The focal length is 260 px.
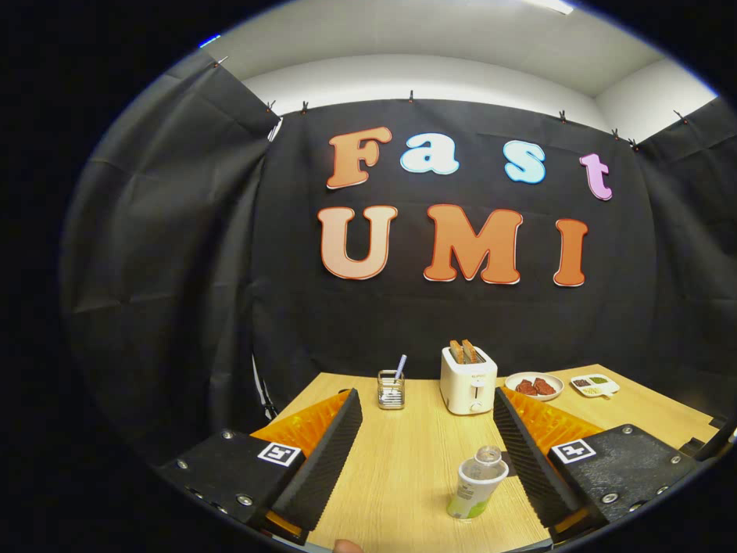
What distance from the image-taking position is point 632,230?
2.123 ft

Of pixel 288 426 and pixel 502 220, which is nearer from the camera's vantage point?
pixel 288 426

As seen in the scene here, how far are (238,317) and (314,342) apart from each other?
0.316 meters

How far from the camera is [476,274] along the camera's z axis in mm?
798

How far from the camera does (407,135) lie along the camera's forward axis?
0.877 m

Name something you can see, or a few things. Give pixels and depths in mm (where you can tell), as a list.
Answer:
- white toaster (468, 379): 520 mm
- round plate (534, 385): 573 mm
- small clear glass cup (391, 389)
- small white dish (595, 383): 474 mm

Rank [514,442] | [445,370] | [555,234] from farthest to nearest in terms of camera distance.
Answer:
[555,234] → [445,370] → [514,442]

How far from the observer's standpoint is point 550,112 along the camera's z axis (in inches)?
30.33

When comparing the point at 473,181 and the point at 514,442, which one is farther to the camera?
the point at 473,181

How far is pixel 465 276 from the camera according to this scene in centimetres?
80.4

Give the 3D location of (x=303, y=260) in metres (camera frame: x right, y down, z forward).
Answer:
(-0.244, -0.067, 0.937)

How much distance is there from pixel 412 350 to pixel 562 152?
112.6 cm

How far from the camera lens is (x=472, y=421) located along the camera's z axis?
1.566 ft

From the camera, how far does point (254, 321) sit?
0.939 m

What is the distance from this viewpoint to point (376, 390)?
2.382ft

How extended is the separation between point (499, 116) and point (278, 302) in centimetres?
127.3

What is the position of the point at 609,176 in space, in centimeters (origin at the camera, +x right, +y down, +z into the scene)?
(103.6, -55.9, 67.8)

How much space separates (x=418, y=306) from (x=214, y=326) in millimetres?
734
